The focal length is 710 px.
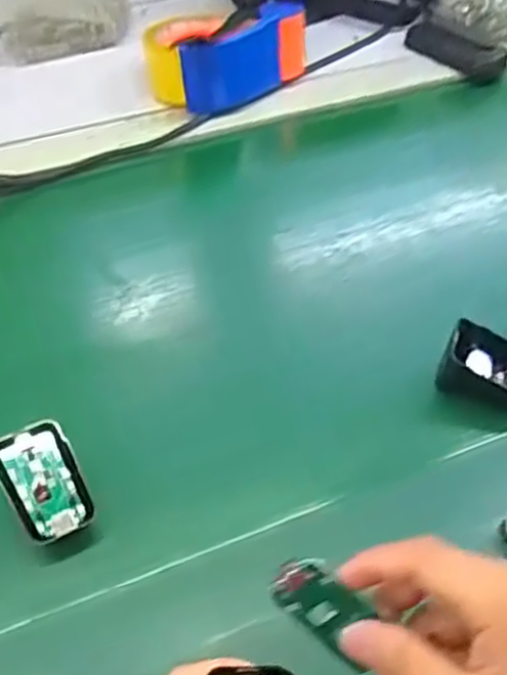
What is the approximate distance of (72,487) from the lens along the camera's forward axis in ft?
1.36

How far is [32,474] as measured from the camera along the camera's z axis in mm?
410

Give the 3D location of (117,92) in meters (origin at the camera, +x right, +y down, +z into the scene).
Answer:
(-0.145, -0.255, 0.794)

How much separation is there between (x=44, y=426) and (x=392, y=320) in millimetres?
604

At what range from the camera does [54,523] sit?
396mm

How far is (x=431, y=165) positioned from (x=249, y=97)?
14.10 inches

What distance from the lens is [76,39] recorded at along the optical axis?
0.81 metres

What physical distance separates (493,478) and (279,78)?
1.709ft

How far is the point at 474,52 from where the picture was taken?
80.0 cm

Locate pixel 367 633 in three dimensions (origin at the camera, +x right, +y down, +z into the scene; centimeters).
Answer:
(4.8, 12.5, 28.7)

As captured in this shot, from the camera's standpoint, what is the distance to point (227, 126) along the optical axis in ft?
2.45

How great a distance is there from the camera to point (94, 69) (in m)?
0.81

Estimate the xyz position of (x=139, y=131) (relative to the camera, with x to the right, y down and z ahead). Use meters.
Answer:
(-0.108, -0.191, 0.707)

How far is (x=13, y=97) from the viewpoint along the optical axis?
759mm

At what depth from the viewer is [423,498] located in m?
0.93

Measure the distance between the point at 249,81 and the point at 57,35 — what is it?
23.0 cm

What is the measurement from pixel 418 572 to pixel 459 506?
2.216ft
